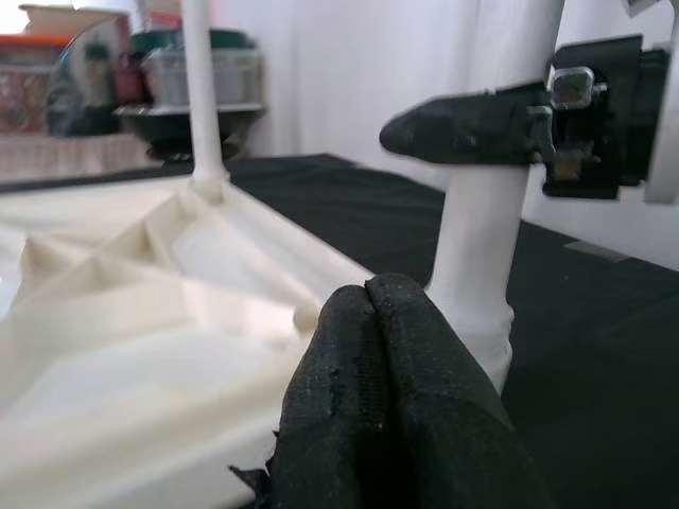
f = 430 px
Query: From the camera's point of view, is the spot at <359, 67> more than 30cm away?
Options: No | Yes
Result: Yes
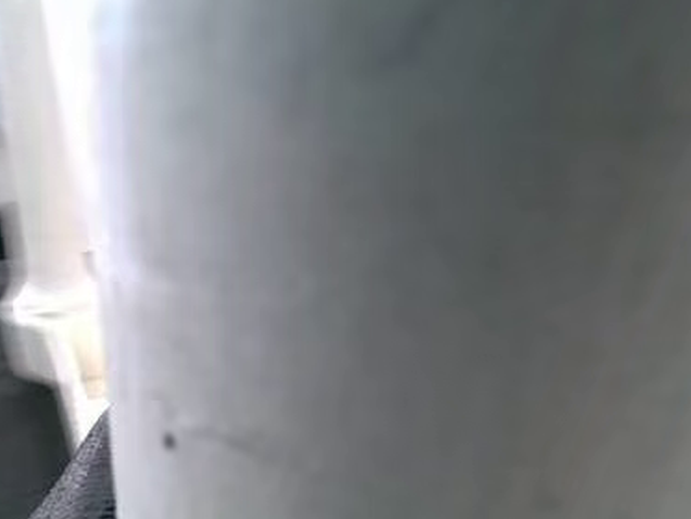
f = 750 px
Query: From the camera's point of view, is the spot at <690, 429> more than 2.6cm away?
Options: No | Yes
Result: Yes
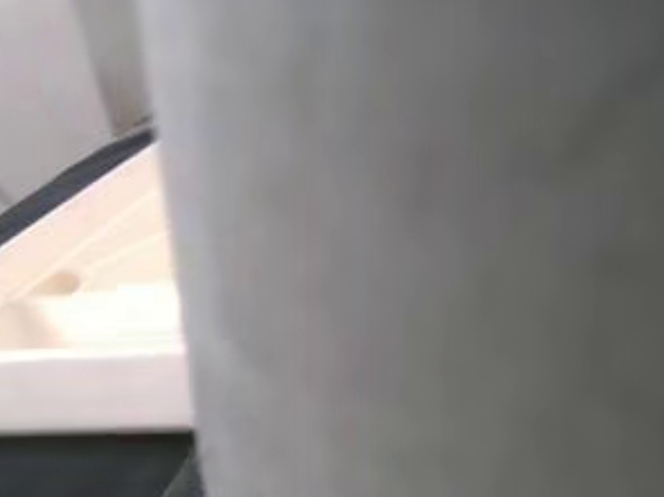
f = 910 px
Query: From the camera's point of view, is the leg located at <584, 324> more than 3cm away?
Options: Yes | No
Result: Yes
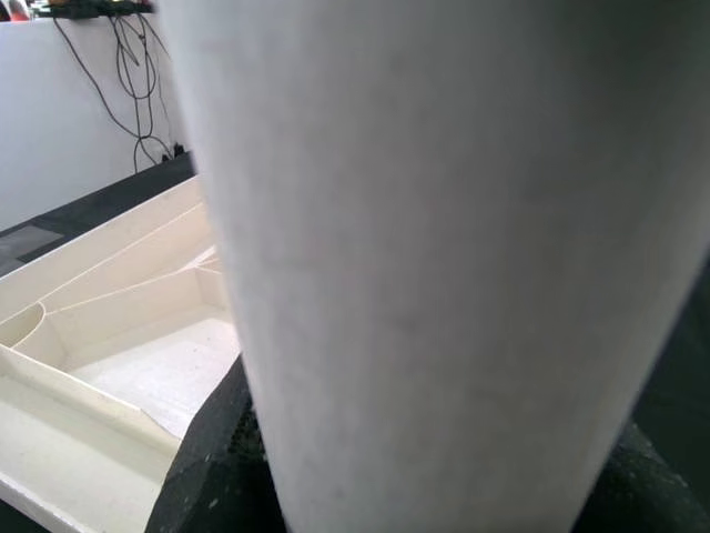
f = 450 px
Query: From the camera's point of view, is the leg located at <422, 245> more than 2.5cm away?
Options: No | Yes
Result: Yes
